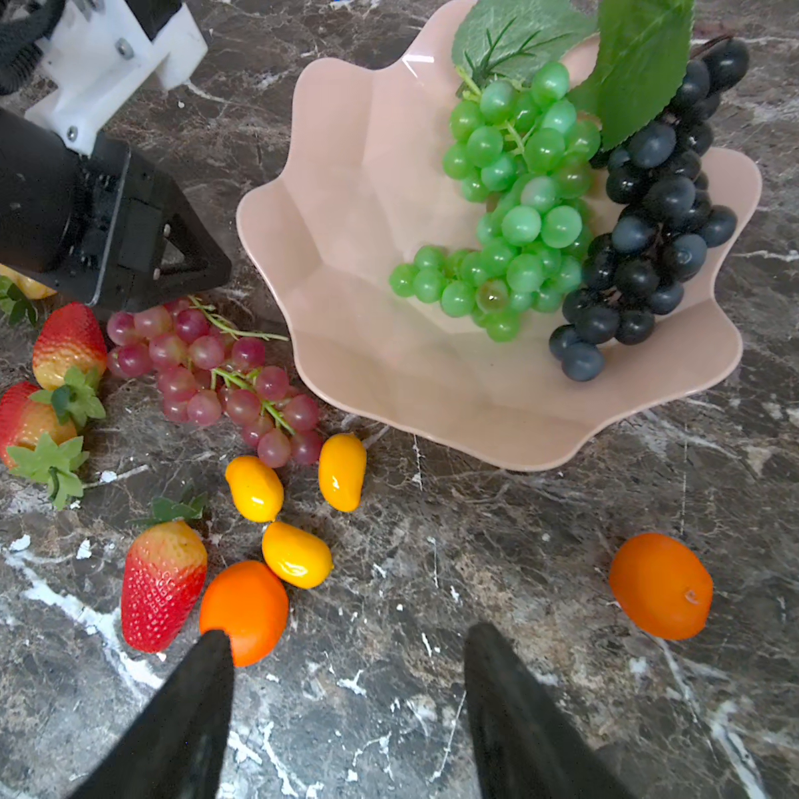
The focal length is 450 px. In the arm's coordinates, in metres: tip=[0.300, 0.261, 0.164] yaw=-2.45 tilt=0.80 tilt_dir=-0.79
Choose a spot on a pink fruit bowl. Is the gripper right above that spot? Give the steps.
Pink fruit bowl: pixel (368, 208)
Going straight down, the gripper lands at: (371, 596)
Error right in the picture: about 0.003 m
Error up in the picture: about 0.214 m
Picture right, in the arm's axes = (cos(yaw), sin(yaw)) = (cos(-2.45), sin(-2.45)) = (-0.770, -0.638)
Picture up, in the arm's axes = (-sin(yaw), cos(yaw)) = (0.638, -0.770)
Move = error right * picture right + error up * picture up = 0.003 * (-0.770, -0.638) + 0.214 * (0.638, -0.770) = (0.134, -0.167) m
New position = tip + move = (0.300, 0.261) + (0.134, -0.167) = (0.434, 0.094) m
Distance to move = sqrt(0.134^2 + (-0.167)^2) = 0.214 m
Lined up (within 0.02 m)? 0.214 >= 0.02, so no
